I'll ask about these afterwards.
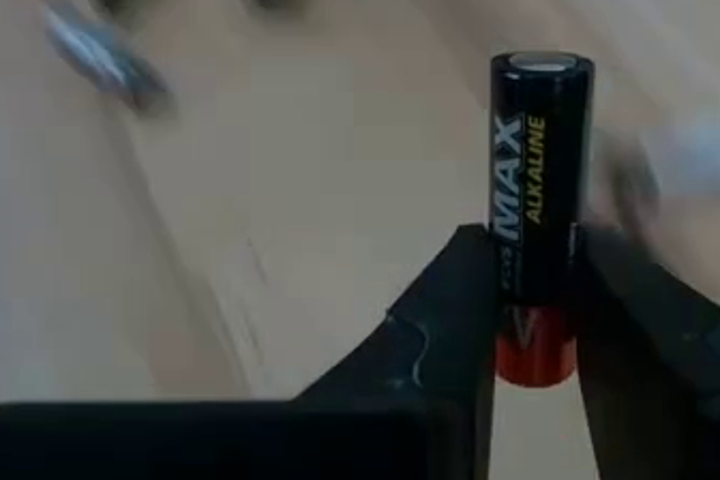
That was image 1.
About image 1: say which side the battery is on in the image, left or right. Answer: right
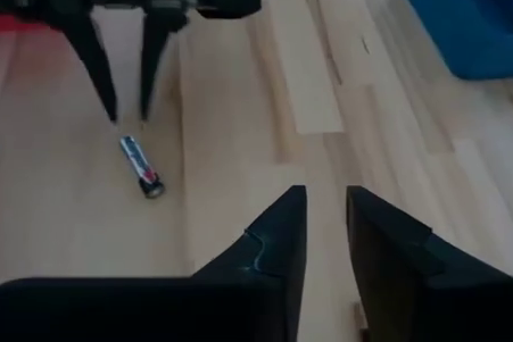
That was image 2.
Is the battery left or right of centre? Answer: left
